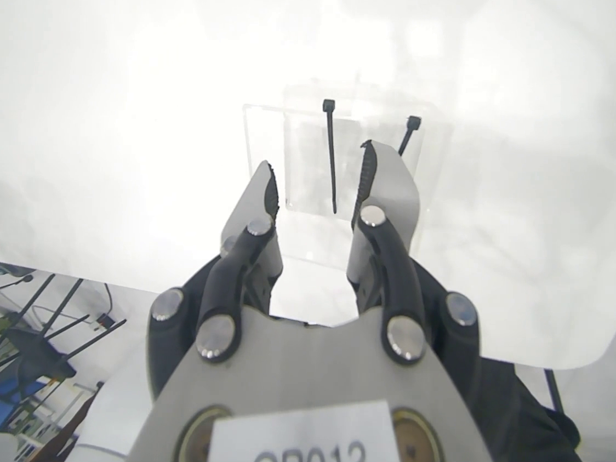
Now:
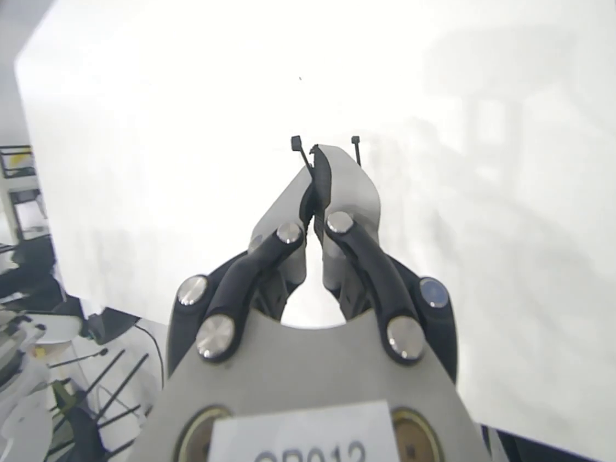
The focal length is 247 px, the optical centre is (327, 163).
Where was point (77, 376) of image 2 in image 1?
[1, 301]
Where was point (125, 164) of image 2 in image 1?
out of view
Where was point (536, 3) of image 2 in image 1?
out of view
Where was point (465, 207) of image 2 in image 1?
[502, 178]
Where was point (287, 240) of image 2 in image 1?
moved
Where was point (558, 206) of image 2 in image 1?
[609, 182]
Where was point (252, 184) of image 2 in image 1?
[200, 129]
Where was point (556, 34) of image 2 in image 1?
out of view
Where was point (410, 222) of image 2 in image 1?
[429, 190]
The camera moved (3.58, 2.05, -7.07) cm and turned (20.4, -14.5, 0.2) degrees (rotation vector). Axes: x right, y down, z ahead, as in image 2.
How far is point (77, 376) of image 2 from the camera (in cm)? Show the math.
Match in image 1: (1, 301)
Lens distortion: too large to triangulate
Depth ≈ 230.3 cm
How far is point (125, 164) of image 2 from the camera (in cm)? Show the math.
Match in image 1: out of view, so can't triangulate
Depth ≈ 39.8 cm
